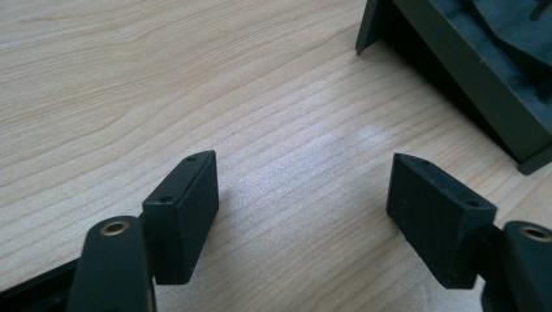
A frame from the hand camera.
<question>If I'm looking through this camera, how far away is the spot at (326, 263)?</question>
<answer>3.8 inches</answer>
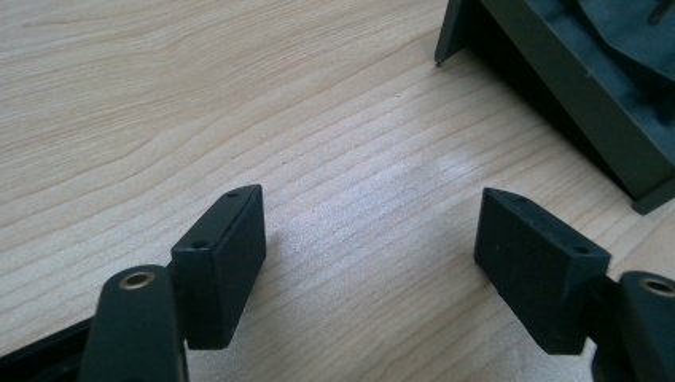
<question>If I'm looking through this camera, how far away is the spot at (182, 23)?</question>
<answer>6.3 inches</answer>
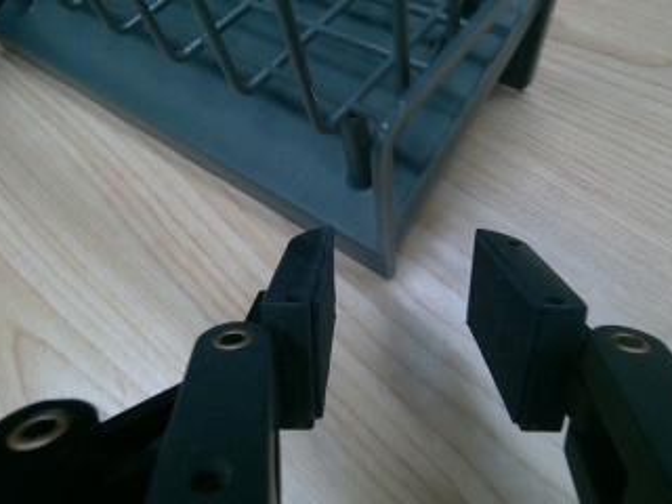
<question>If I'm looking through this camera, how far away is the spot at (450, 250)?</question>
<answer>5.5 inches</answer>
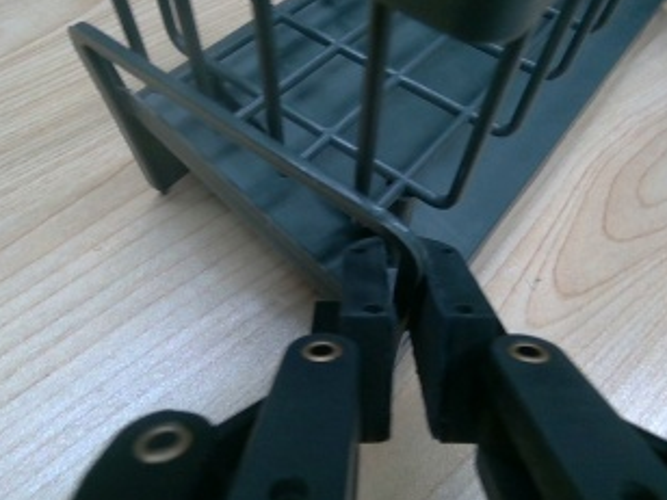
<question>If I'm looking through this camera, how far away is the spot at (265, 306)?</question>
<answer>5.2 inches</answer>
